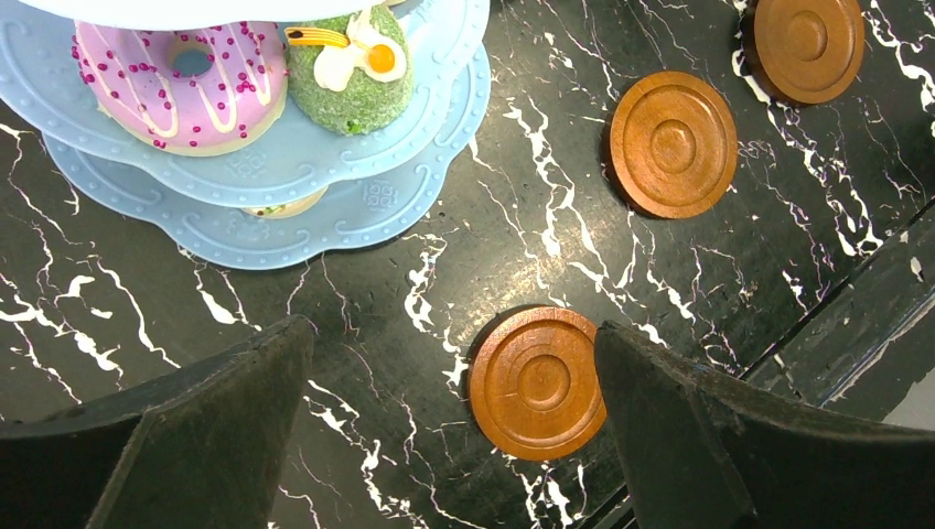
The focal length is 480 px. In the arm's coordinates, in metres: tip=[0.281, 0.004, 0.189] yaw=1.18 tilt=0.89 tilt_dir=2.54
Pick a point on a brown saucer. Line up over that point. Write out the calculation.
Brown saucer: at (537, 402)
Spot straight below the gripper: (391, 291)
Error right in the picture ≈ 0.103 m
Error up in the picture ≈ -0.081 m
Picture right, in the arm's axes = (cos(yaw), sin(yaw)) = (cos(1.18), sin(1.18)) = (0.381, 0.925)
Picture up, in the arm's axes = (-sin(yaw), cos(yaw)) = (-0.925, 0.381)
Move = error right × picture right + error up × picture up = 0.103 × (0.381, 0.925) + (-0.081) × (-0.925, 0.381) = (0.114, 0.064) m
Goal = tip + move = (0.281, 0.004) + (0.114, 0.064) = (0.395, 0.068) m
Length of the move = √(0.114² + 0.064²) = 0.131 m
Lined up already (within 0.02 m)? 0.131 ≥ 0.02, so no
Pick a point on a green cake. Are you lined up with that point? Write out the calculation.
Green cake: at (355, 110)
Spot straight below the gripper: (391, 291)
Error right in the picture ≈ -0.027 m
Error up in the picture ≈ 0.082 m
Picture right, in the arm's axes = (cos(yaw), sin(yaw)) = (cos(1.18), sin(1.18)) = (0.381, 0.925)
Picture up, in the arm's axes = (-sin(yaw), cos(yaw)) = (-0.925, 0.381)
Move = error right × picture right + error up × picture up = -0.027 × (0.381, 0.925) + 0.082 × (-0.925, 0.381) = (-0.086, 0.006) m
Goal = tip + move = (0.281, 0.004) + (-0.086, 0.006) = (0.195, 0.010) m
Length of the move = √((-0.086)² + 0.006²) = 0.086 m
Lined up (within 0.02 m)? 0.086 ≥ 0.02, so no
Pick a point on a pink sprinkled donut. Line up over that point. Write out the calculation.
Pink sprinkled donut: at (200, 115)
Spot straight below the gripper: (391, 291)
Error right in the picture ≈ -0.081 m
Error up in the picture ≈ 0.071 m
Picture right, in the arm's axes = (cos(yaw), sin(yaw)) = (cos(1.18), sin(1.18)) = (0.381, 0.925)
Picture up, in the arm's axes = (-sin(yaw), cos(yaw)) = (-0.925, 0.381)
Move = error right × picture right + error up × picture up = -0.081 × (0.381, 0.925) + 0.071 × (-0.925, 0.381) = (-0.097, -0.048) m
Goal = tip + move = (0.281, 0.004) + (-0.097, -0.048) = (0.184, -0.044) m
Length of the move = √((-0.097)² + (-0.048)²) = 0.108 m
Lined up already (within 0.02 m)? 0.108 ≥ 0.02, so no
